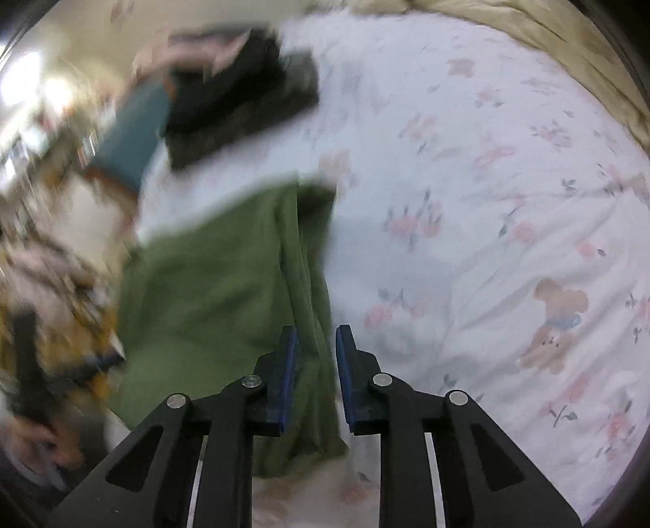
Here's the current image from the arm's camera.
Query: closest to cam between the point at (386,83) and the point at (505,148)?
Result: point at (505,148)
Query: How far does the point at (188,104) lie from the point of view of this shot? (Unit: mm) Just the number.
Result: 351
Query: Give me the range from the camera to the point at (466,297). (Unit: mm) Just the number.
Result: 151
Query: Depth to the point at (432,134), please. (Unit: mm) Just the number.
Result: 209
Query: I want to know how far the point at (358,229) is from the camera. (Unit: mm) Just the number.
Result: 213
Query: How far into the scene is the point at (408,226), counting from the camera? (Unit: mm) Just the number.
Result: 190
